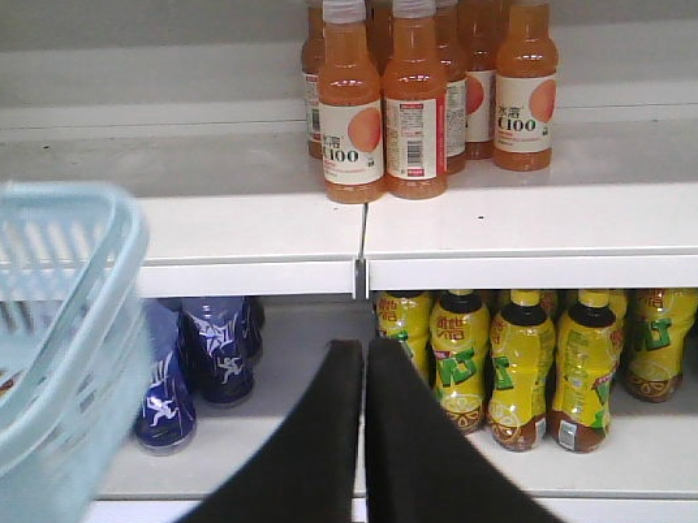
From the lens, the surface at column 219, row 342 is about eighty-one centimetres away.
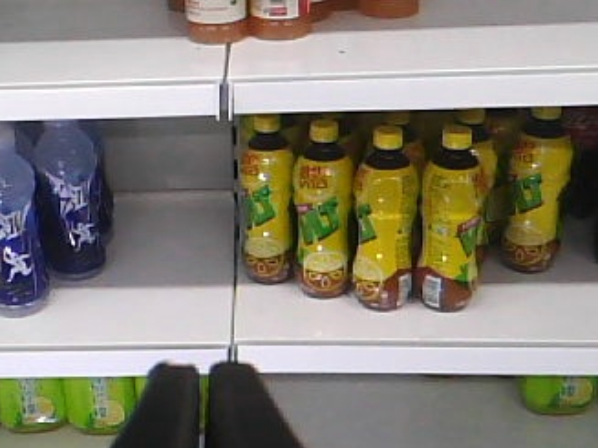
From the lens, the surface at column 149, row 189 is about one hundred twenty-eight centimetres away.
